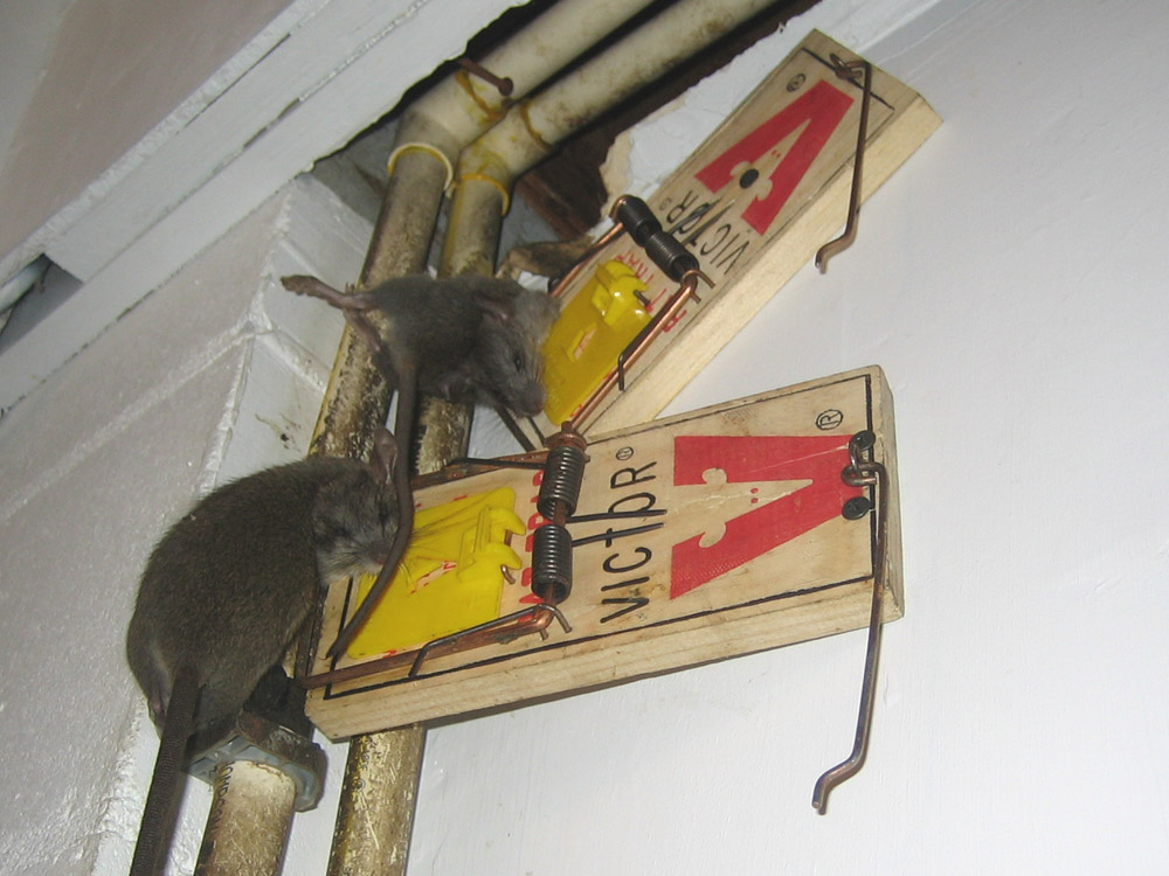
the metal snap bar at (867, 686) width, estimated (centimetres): 0.3
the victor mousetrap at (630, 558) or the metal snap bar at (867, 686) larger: victor mousetrap
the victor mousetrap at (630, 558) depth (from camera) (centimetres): 45.4
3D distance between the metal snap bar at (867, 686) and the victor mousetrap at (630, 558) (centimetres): 7.8
